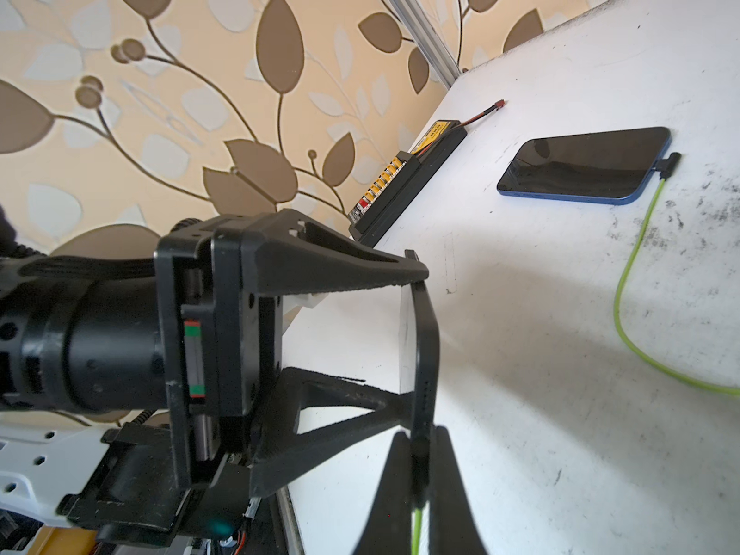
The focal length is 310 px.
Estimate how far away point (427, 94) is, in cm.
74.8
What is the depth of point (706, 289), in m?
0.180
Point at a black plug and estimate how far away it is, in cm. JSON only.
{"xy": [666, 164], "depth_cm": 23.6}
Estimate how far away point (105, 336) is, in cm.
12.7
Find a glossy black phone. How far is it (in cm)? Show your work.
Pixel: (595, 166)
Endpoints: (500, 178), (653, 164)
Size in the image = √((653 - 500)² + (178 - 164)²) = 154 px
Physical size ≈ 14.7 cm
Depth = focal length × physical size / size in the image = 310 × 14.7 / 154 = 29.6 cm
